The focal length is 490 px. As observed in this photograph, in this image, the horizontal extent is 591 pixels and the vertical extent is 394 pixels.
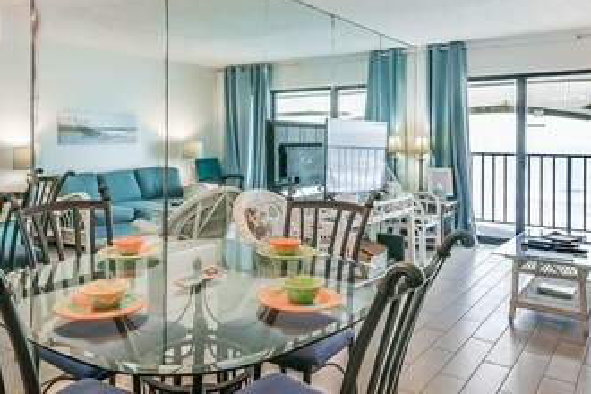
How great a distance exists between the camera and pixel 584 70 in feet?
17.3

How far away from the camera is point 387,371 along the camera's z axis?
4.36ft

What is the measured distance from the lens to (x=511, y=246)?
3.89m

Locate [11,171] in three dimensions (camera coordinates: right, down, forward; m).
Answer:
(-1.45, -0.14, 2.42)

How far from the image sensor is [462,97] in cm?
584

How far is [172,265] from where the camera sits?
230 cm

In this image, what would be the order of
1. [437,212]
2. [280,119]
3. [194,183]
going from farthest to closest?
[437,212], [280,119], [194,183]

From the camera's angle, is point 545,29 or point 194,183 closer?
point 194,183

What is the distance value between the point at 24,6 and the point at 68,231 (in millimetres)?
1254

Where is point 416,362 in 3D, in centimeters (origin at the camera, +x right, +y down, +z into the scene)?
(67, 91, 291)

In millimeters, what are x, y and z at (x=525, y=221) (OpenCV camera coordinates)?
(2697, 246, 6000)

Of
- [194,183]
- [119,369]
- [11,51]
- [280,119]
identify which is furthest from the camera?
[280,119]

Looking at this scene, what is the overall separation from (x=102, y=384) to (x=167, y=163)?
201 centimetres

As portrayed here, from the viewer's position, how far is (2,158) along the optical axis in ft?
7.82

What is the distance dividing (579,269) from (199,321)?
9.08ft

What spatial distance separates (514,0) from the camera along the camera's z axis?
4.05 meters

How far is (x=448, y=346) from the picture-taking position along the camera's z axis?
314cm

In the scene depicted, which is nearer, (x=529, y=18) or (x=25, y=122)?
(x=25, y=122)

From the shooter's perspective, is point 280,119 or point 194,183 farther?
point 280,119

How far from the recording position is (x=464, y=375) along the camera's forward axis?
278cm

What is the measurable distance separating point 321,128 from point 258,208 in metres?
1.71

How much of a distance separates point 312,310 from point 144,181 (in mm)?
2034

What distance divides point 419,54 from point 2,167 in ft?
16.7
